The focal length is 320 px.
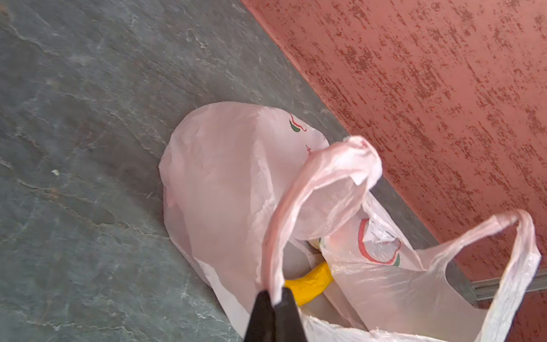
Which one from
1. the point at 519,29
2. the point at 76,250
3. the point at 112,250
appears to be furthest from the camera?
the point at 519,29

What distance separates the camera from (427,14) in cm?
56.4

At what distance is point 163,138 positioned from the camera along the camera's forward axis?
378 millimetres

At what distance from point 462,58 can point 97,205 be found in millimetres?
653

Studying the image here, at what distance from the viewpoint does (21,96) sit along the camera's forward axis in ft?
0.937

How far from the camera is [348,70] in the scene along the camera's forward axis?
0.682 metres

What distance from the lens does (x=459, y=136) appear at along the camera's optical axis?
70.8cm

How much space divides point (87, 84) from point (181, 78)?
127mm

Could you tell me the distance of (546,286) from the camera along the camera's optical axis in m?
0.891

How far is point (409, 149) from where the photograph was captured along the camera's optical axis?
0.765 meters

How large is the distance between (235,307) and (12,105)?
271mm

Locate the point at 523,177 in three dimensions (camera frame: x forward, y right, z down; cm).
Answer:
(72.9, 57.0, 1.0)

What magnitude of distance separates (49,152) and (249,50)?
384 millimetres

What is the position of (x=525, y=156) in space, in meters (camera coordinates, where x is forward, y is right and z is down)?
(0.694, 0.551, -0.032)

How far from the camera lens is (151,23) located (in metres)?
0.427

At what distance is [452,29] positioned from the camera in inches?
22.44

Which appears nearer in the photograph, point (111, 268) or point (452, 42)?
point (111, 268)

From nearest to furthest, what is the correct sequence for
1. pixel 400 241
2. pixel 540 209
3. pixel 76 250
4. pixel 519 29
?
pixel 76 250 < pixel 400 241 < pixel 519 29 < pixel 540 209

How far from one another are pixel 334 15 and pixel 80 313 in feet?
1.959

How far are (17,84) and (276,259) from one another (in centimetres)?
31.8

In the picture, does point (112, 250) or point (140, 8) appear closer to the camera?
point (112, 250)

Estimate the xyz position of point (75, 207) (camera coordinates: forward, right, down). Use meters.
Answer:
(0.291, -0.177, 0.029)

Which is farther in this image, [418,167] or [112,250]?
[418,167]
